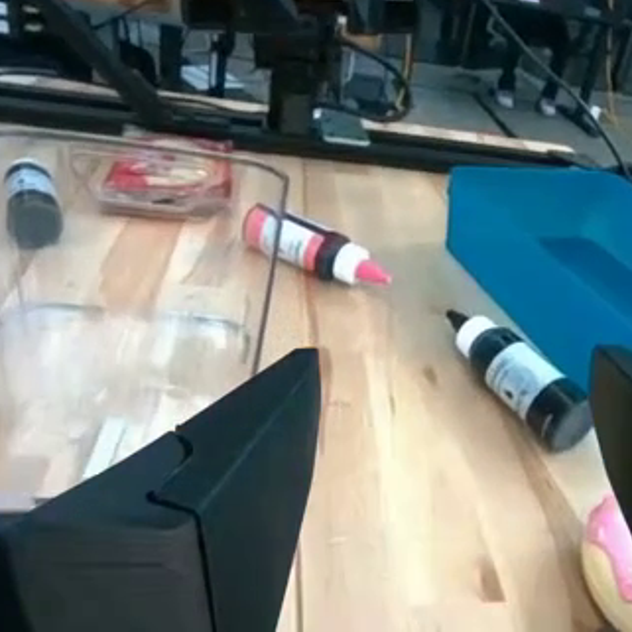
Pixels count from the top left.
- Compared with the spot now at the image centre, does the donut slip out of the picture later or earlier when the camera turns left?
= earlier
- If the image were mirrored left to right before planning, on which side, left or right, would the donut appear?
= left
